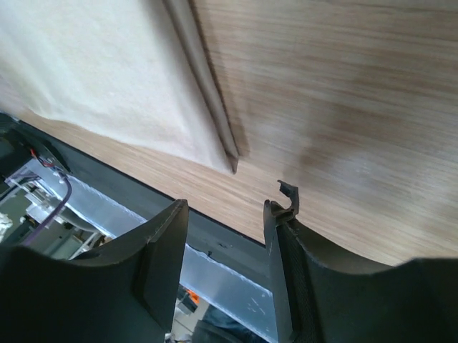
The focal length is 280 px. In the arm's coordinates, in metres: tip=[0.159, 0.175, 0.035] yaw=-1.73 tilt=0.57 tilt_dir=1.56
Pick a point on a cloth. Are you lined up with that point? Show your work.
Cloth: at (117, 68)
Where the gripper would land: (253, 166)
Offset right in the picture ≈ -0.080 m
Offset up in the picture ≈ 0.043 m
Picture right, in the arm's axes = (cos(yaw), sin(yaw)) = (cos(-1.73), sin(-1.73)) = (-0.159, -0.987)
Picture up, in the arm's axes = (-sin(yaw), cos(yaw)) = (0.987, -0.159)
Move = offset right × picture right + offset up × picture up = -0.080 × (-0.159, -0.987) + 0.043 × (0.987, -0.159) = (0.055, 0.072) m
New position = tip + move = (0.159, 0.175) + (0.055, 0.072) = (0.214, 0.247) m
Length of the move = √(0.055² + 0.072²) = 0.091 m
Lined up (within 0.02 m)? 0.091 ≥ 0.02, so no
